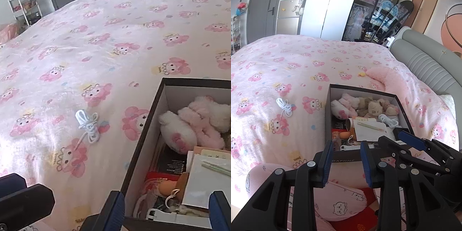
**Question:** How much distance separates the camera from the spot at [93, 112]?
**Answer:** 52.2 centimetres

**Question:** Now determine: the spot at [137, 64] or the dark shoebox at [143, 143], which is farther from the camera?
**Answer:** The spot at [137, 64]

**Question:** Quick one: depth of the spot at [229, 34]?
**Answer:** 63.4 centimetres

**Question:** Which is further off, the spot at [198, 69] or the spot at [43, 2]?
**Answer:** The spot at [43, 2]

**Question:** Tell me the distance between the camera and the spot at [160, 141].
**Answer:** 36.0 centimetres

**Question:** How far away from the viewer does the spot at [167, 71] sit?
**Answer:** 55.3 centimetres

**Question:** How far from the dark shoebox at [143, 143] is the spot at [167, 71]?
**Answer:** 31.0 centimetres

